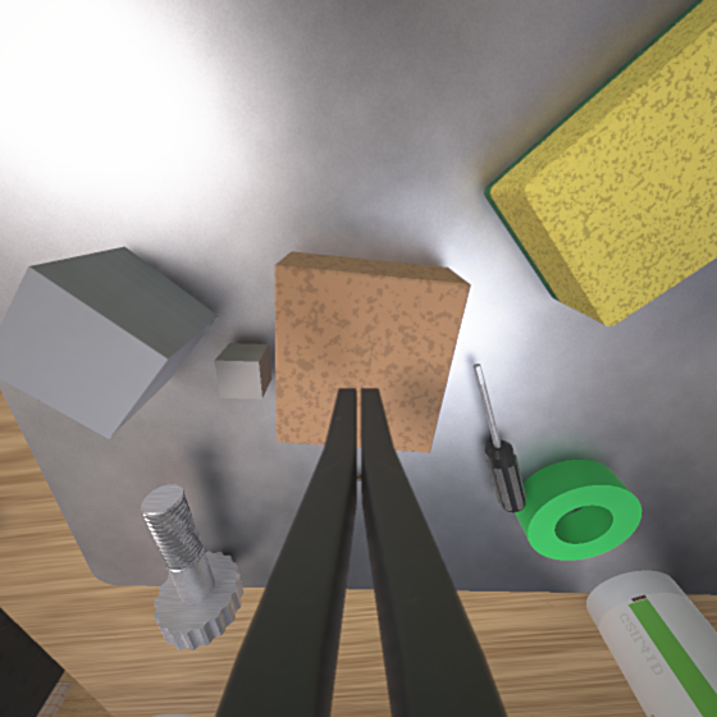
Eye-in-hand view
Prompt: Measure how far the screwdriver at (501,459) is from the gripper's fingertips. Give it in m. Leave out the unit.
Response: 0.106

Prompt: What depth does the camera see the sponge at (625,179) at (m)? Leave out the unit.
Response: 0.097

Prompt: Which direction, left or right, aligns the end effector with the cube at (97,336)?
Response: left

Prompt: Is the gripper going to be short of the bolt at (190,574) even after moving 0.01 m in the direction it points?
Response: yes

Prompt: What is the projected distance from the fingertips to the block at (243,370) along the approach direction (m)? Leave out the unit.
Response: 0.041

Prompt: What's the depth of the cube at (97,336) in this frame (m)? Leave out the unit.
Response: 0.109

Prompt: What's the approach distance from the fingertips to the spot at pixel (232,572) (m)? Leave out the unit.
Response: 0.045

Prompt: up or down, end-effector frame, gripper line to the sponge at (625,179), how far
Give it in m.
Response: up: 0.066

